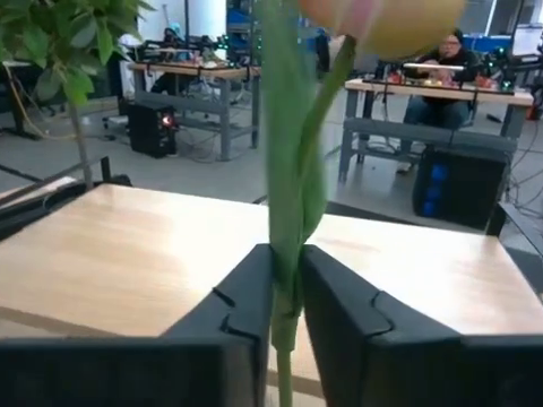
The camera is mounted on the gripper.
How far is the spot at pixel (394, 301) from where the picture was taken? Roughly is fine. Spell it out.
Seven centimetres.
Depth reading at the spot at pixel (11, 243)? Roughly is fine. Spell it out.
Twenty-nine centimetres.
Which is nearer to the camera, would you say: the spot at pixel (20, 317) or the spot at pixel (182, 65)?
The spot at pixel (20, 317).
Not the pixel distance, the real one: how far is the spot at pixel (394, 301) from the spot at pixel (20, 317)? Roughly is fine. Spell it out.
Twenty-four centimetres.
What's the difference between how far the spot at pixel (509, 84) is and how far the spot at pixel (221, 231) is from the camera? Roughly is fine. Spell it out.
Two hundred thirty-four centimetres.
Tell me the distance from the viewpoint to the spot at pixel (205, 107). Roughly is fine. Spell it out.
Three hundred forty-two centimetres.
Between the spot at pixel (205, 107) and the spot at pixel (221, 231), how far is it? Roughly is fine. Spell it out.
Three hundred twenty-six centimetres.
